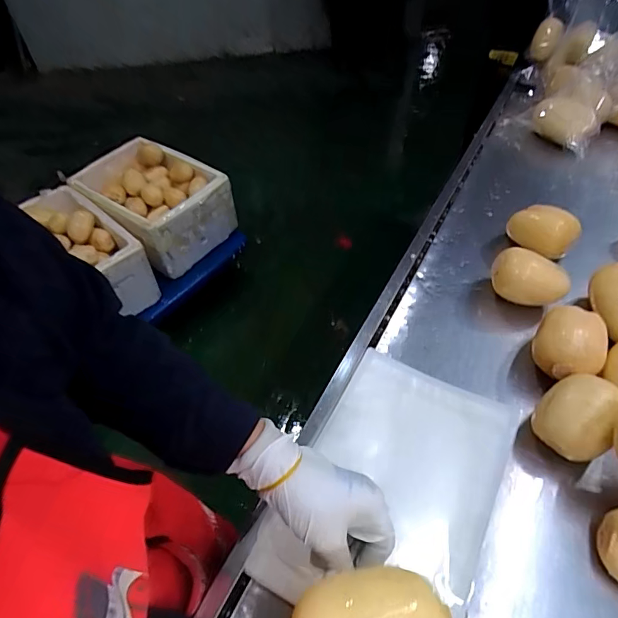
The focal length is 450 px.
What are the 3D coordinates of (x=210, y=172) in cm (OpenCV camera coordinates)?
(-35.7, -49.7, 162.5)

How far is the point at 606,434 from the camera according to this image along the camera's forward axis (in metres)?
0.476

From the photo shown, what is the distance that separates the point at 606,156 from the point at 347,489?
93.8 cm

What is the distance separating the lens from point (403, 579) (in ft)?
1.021

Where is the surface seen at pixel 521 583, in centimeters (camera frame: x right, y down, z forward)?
(21.1, 27.2, 44.3)

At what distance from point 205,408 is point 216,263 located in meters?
1.393

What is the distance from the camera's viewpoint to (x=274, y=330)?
1.669m

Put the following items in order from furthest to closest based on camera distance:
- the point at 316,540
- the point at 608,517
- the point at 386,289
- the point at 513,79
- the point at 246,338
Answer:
1. the point at 246,338
2. the point at 513,79
3. the point at 386,289
4. the point at 608,517
5. the point at 316,540

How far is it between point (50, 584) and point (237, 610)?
0.293 metres

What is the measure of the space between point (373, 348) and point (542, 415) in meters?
0.215

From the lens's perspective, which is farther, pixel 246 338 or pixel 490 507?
pixel 246 338

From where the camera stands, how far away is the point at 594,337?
549mm

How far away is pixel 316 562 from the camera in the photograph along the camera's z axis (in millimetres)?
375

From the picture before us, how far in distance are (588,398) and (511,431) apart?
9.0 cm

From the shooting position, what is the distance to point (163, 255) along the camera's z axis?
151.5 cm

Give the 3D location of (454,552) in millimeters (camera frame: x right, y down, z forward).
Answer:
(149, 250, 457)

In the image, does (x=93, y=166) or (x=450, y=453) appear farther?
(x=93, y=166)

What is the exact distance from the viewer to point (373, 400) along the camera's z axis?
0.563m

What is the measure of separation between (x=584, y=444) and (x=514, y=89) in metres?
0.983

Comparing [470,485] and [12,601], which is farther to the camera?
[470,485]

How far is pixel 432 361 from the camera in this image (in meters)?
0.624

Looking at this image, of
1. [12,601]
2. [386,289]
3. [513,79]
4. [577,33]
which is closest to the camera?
[12,601]

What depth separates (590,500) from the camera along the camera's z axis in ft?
1.628
